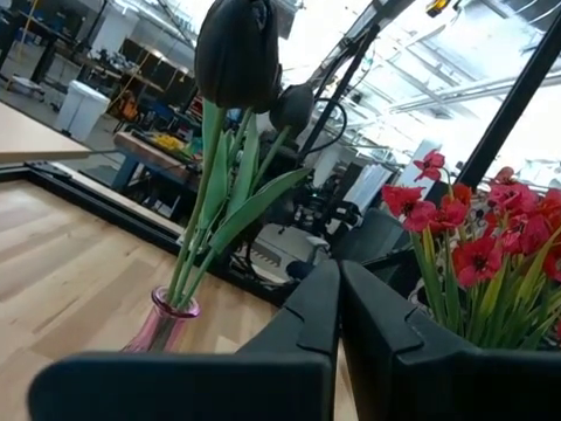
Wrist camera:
Input: Give the depth of the vase at [165, 322] relative to the camera. Use meters. Tell me briefly.
Output: 0.26m, roughly.
Input: Calculate the distance from the spot at [87, 122] to the vase at [165, 322]. Use meters. Tell me briefly.
Output: roughly 4.85m
Input: What's the camera's distance to the spot at [133, 109], in meters? Tell me briefly.
Output: About 5.04m from the camera.
Input: Is the spot at [109, 123] nearer than 10m to the camera or not?
Output: Yes
Input: Using depth, how far is the spot at [416, 122] from the spot at [16, 63], in meters? Tell me briefly.
Output: About 4.93m apart.
